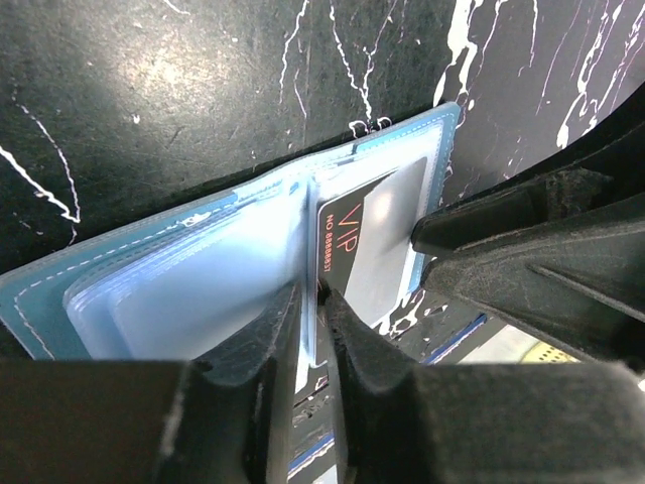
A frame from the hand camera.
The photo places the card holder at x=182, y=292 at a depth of 10.5 cm.
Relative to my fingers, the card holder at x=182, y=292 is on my left.
